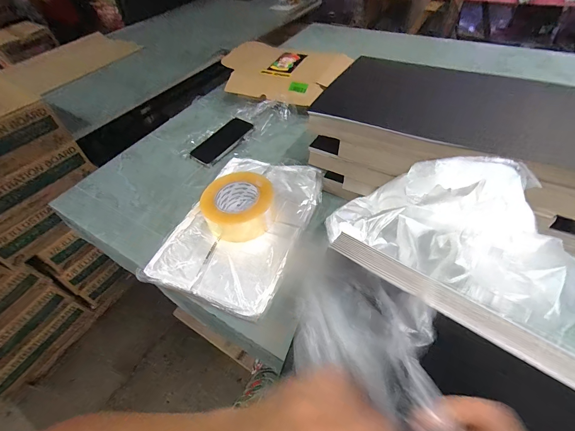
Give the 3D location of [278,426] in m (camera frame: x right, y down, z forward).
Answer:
(-0.006, 0.137, 0.189)

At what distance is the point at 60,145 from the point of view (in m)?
0.990

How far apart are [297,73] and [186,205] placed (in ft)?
1.623

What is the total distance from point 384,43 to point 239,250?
42.85 inches

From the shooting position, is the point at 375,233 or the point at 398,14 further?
the point at 398,14

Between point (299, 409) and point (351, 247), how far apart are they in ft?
0.481

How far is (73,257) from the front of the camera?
117.8 centimetres

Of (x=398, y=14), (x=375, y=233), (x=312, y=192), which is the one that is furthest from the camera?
(x=398, y=14)

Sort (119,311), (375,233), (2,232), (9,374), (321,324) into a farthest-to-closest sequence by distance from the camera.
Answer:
(119,311)
(9,374)
(2,232)
(375,233)
(321,324)

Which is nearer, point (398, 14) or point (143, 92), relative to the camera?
point (143, 92)

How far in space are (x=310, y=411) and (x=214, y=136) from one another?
2.288ft

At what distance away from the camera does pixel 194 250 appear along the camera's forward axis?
1.710 ft

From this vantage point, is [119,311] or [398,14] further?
[398,14]

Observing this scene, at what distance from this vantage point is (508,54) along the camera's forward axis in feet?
3.180

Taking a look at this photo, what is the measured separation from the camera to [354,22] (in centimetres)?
208.3

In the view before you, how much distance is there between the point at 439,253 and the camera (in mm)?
380

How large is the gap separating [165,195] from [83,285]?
936 millimetres

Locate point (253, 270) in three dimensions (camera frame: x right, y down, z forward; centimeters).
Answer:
(-5.6, 9.0, 47.8)

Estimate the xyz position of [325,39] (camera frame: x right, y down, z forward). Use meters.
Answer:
(0.162, -0.743, 1.227)

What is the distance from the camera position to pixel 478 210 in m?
0.395

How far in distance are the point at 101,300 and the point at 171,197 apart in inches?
41.32

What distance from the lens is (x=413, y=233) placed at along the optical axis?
0.406 meters

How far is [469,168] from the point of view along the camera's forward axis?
1.281 feet
